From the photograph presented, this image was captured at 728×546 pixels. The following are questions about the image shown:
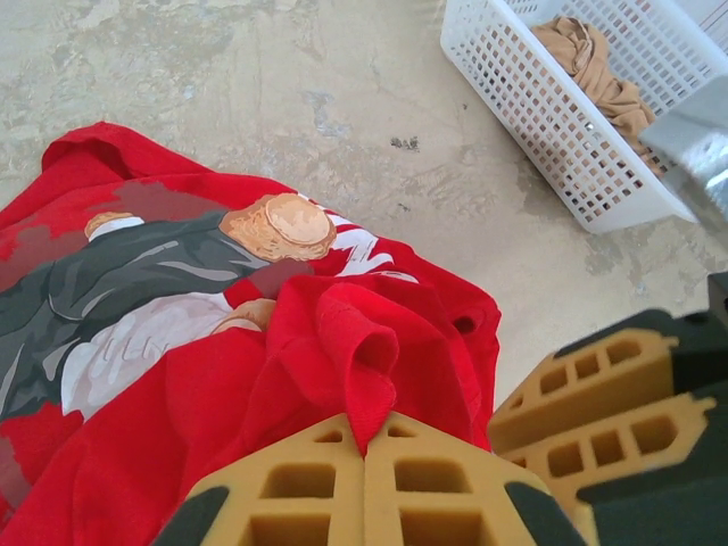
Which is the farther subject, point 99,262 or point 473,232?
point 473,232

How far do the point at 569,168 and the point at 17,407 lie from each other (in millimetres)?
454

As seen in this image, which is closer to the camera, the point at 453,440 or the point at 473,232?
the point at 453,440

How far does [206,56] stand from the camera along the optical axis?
39.5 centimetres

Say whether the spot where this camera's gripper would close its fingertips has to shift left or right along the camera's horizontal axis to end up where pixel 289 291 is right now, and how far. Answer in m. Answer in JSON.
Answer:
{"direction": "left", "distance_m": 0.042}

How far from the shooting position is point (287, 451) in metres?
0.074

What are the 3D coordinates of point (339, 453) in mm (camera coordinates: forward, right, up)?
(73, -3, -30)

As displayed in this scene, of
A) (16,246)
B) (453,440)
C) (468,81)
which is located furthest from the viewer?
(468,81)

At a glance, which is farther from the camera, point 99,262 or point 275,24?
point 275,24

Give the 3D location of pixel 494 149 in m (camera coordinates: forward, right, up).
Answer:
(0.459, 0.140, 0.125)

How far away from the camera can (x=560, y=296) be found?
1.328 feet

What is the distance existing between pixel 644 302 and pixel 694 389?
0.360m

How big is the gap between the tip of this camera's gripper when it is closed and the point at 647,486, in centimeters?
6.6

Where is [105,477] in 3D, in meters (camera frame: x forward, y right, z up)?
(0.203, -0.118, -0.096)

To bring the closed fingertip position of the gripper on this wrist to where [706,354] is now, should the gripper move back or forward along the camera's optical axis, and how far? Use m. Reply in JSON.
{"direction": "forward", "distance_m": 0.029}

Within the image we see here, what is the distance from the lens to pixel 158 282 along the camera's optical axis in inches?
10.08

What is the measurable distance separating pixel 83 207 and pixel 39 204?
1.57 inches

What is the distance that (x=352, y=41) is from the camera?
1.515 ft

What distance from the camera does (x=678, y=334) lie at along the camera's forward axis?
13.2cm

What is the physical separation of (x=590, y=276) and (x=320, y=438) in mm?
418

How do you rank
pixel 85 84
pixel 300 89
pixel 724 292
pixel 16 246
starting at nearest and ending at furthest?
pixel 724 292, pixel 16 246, pixel 85 84, pixel 300 89

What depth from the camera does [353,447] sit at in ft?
0.247

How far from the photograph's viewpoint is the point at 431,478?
7.2cm

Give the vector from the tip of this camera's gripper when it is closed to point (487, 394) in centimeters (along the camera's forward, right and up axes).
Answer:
(22.4, 9.1, -5.5)

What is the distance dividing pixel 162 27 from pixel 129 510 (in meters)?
0.385

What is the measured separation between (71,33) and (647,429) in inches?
18.21

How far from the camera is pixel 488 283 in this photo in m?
0.385
